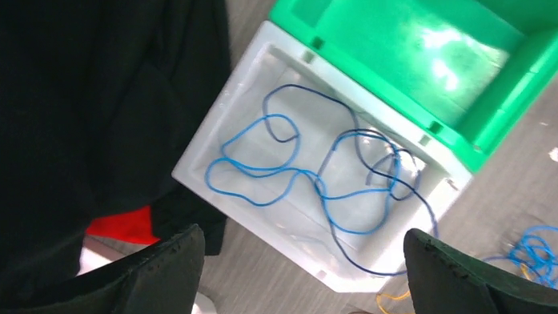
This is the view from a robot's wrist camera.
Prompt: Tapping the green bin at (457, 56) on its right edge sends it which way, toward the centre or away from the centre of the image?
Response: toward the centre

Prompt: Which way should the gripper drift, right or left, to steer clear of the green bin at (457, 56)?
Response: left

